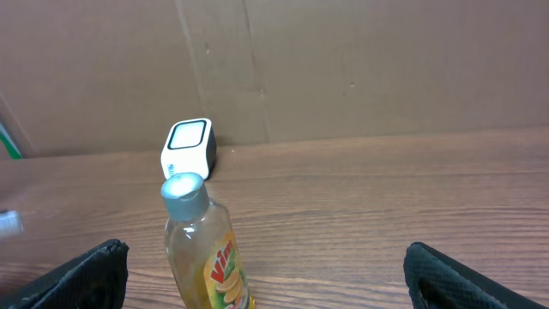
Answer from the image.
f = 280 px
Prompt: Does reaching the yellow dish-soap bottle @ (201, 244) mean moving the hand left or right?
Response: Left

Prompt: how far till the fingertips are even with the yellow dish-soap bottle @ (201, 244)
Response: 9.2 cm

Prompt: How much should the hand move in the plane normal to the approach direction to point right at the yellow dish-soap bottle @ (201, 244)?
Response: Left 5.5 cm / down 8.0 cm

